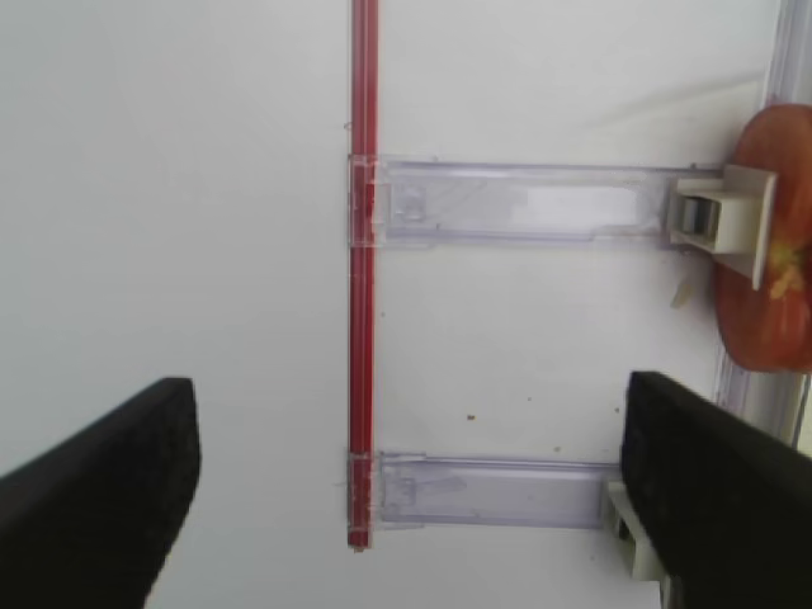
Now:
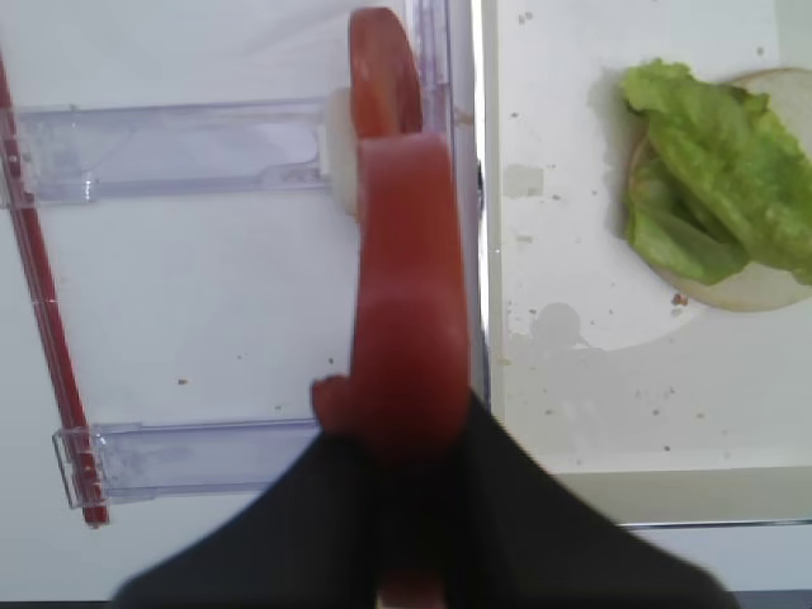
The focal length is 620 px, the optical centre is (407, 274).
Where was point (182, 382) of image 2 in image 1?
[470, 418]
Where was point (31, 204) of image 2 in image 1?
[372, 244]
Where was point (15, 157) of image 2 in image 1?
[371, 200]
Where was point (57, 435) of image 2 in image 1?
[343, 459]
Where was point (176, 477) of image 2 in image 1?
[447, 508]
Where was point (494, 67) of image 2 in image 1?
out of view
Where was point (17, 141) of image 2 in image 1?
[375, 185]
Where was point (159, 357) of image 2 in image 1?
[457, 392]
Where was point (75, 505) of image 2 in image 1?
[343, 527]
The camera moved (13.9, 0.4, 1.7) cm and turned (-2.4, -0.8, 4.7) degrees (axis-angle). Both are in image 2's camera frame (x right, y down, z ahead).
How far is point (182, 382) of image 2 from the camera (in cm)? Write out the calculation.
In image 1: (470, 418)
Lens distortion: small
With the camera's turn undone = (470, 418) rotated by (2.4, 0.8, -4.7) degrees = (489, 385)
Disparity in x = 489 - 182 = 307 px
Pixels from centre = 489 - 407 = 82 px
Depth = (focal length × move right - pixels from centre × move ahead) / disparity = (620 × 13.9 - 82 × 1.7) / 307 = (8618 - 139.4) / 307 = 8478.6 / 307 = 27.6 cm
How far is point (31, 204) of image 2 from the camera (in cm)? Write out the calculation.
In image 1: (372, 244)
Lens distortion: small
With the camera's turn undone = (372, 244) rotated by (2.4, 0.8, -4.7) degrees = (377, 221)
Disparity in x = 377 - 31 = 346 px
Pixels from centre = 377 - 407 = -30 px
Depth = (focal length × move right - pixels from centre × move ahead) / disparity = (620 × 13.9 - (-30) × 1.7) / 346 = (8618 - (-51)) / 346 = 8669 / 346 = 25.1 cm
